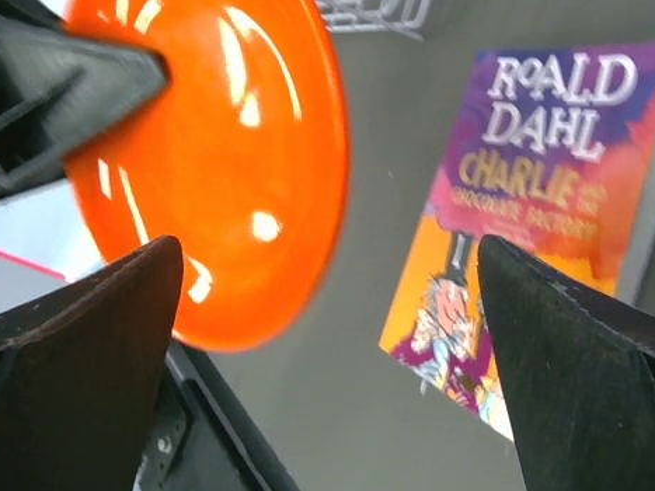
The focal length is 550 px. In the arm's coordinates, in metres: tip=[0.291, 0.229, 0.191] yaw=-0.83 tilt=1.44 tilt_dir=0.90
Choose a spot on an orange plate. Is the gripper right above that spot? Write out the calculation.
Orange plate: pixel (233, 166)
Spot straight below the gripper: (329, 246)
Gap right in the image ≈ -0.041 m
Gap up in the image ≈ 0.039 m
Image right, in the arm's axes = (cos(yaw), sin(yaw)) = (cos(-0.83), sin(-0.83)) = (0.675, -0.738)
Image up, in the arm's axes = (-sin(yaw), cos(yaw)) = (0.738, 0.675)
Move = gap right × image right + gap up × image up = -0.041 × (0.675, -0.738) + 0.039 × (0.738, 0.675) = (0.001, 0.057) m
Goal = tip + move = (0.291, 0.229) + (0.001, 0.057) = (0.292, 0.286) m
Length of the move = √(0.001² + 0.057²) = 0.057 m
Lined up (within 0.02 m)? 0.057 ≥ 0.02, so no
